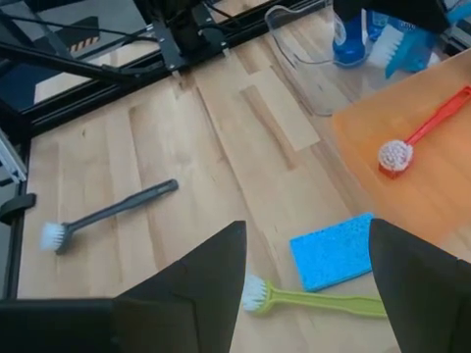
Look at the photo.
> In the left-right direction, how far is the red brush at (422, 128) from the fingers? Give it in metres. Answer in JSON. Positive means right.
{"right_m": 0.175}
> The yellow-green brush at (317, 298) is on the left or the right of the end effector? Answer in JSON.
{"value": "right"}
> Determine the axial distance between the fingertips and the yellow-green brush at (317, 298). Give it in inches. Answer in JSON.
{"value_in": 6.7}
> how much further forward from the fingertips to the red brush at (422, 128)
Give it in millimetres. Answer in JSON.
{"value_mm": 316}
